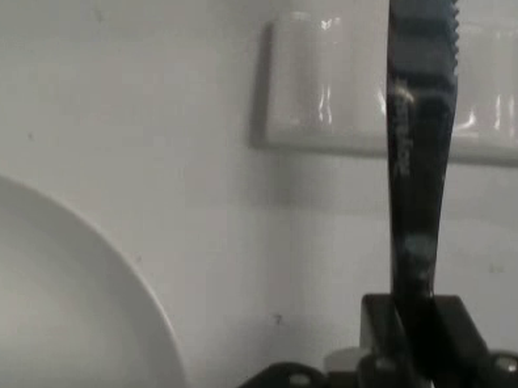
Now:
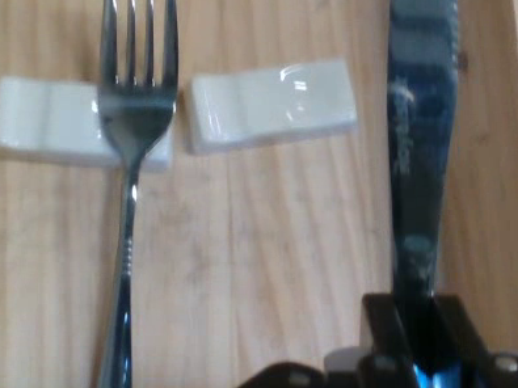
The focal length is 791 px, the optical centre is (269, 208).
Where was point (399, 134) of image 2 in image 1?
moved
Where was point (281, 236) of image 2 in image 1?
out of view
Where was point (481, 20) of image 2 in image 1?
out of view
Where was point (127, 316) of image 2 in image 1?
out of view
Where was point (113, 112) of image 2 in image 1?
out of view
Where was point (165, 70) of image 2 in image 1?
out of view
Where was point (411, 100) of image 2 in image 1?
moved
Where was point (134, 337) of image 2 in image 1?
out of view
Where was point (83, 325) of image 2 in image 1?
out of view
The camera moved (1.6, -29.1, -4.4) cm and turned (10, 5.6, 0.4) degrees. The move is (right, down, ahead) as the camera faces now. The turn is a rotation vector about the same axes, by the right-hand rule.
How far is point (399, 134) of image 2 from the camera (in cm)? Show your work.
Same point in image 1: it moved, so can't triangulate
Depth by eye ≈ 17.0 cm
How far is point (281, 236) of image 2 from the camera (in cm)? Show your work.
Same point in image 1: out of view, so can't triangulate
Depth by eye ≈ 36.7 cm
